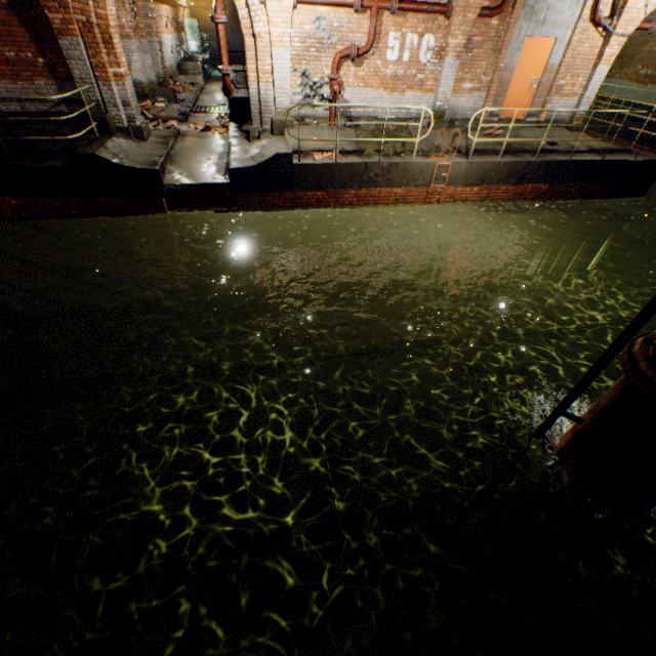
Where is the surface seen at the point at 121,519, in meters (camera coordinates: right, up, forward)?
(-4.36, -4.03, 6.92)

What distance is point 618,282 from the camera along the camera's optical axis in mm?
14625

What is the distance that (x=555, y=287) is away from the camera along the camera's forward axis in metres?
13.3

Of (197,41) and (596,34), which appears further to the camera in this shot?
(197,41)

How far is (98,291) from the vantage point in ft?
32.8

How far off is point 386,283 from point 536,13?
8.69 meters

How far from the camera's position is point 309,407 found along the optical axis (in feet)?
30.1

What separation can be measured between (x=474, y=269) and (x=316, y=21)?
912 centimetres

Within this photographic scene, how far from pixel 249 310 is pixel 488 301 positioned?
8.95 metres

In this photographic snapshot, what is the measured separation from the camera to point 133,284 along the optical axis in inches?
396

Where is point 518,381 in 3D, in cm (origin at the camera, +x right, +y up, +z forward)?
(606, -172, 1046)

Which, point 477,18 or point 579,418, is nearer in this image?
point 579,418

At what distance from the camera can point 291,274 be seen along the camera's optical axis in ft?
36.0

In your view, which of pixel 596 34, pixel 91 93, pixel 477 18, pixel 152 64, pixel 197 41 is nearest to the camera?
pixel 91 93

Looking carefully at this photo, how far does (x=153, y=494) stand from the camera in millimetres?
7422

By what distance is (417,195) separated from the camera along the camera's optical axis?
1002 centimetres

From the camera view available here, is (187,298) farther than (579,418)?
Yes

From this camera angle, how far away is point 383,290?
1202cm

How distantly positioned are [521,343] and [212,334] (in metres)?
10.6

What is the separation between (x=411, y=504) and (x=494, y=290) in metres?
8.99

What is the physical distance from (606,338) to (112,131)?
1733 centimetres

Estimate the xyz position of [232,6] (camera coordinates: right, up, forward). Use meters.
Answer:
(-8.54, 28.64, 29.23)

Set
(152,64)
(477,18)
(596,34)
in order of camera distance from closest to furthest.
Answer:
1. (477,18)
2. (596,34)
3. (152,64)
